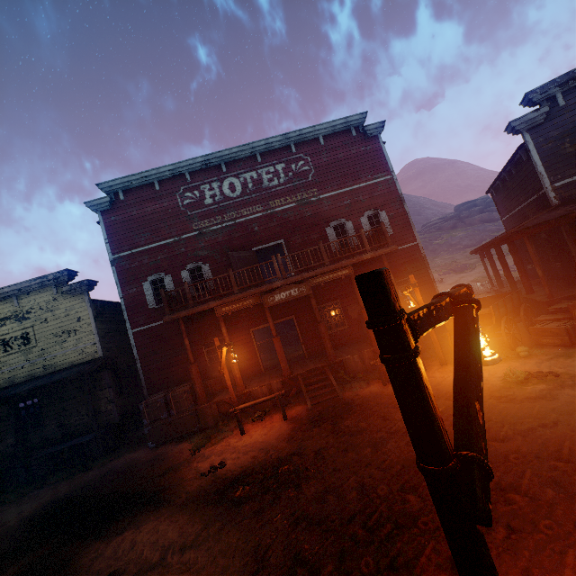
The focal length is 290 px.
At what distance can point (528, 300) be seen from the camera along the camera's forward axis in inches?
509

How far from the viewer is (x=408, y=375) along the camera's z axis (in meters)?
1.60

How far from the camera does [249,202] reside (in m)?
15.6

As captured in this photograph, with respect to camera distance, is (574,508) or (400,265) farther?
(400,265)

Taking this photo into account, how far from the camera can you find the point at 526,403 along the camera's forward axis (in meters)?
6.15

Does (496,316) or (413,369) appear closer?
(413,369)

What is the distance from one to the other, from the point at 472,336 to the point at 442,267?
44312 mm

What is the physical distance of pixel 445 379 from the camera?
29.2ft

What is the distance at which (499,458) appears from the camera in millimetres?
4801

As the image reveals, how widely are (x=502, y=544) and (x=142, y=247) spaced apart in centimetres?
1630

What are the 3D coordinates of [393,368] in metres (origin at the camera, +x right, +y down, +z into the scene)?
(0.61, 0.46, 1.65)

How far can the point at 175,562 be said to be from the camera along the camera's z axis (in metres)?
4.82

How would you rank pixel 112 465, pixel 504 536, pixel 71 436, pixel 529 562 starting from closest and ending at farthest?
pixel 529 562 → pixel 504 536 → pixel 112 465 → pixel 71 436

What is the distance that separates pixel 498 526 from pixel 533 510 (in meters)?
0.52

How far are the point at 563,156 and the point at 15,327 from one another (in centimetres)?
2567

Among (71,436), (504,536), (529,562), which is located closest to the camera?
(529,562)

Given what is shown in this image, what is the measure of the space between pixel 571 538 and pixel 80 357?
1734 cm

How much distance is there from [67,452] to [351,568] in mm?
13342

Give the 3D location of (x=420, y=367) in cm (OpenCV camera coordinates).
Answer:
(76, 45, 164)

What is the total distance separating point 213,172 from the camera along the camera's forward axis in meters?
15.7

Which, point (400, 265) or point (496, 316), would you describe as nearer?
point (496, 316)

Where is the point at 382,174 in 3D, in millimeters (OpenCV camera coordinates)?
(5337, -6399, 16188)

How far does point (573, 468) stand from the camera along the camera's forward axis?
414cm
